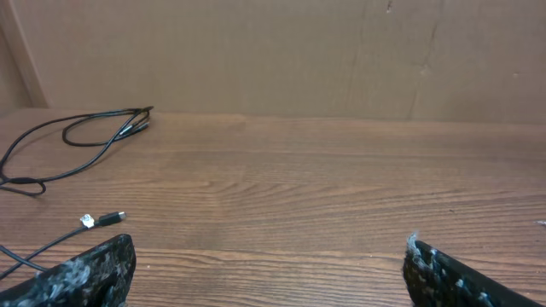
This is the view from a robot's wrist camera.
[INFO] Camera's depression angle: 31 degrees
